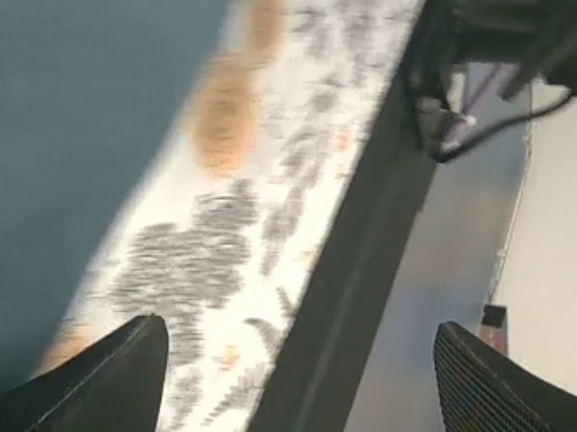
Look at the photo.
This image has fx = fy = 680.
Looking at the spot at column 393, row 200 and the spot at column 534, row 238, what sits nearer the lens is the spot at column 393, row 200.
Looking at the spot at column 372, row 193 and the spot at column 457, row 174, what sits nearer the lens is the spot at column 372, row 193.
Looking at the spot at column 141, row 328 and the spot at column 362, row 356, what sits nearer the lens is the spot at column 141, row 328.
The spot at column 412, row 181 has a depth from the camera of 0.458 metres.
Straight-line distance, the spot at column 534, row 238 to the spot at column 141, row 328: 2.652 metres.
Taking depth into account, the spot at column 412, row 181 and the spot at column 372, row 193 are 0.081 metres apart.
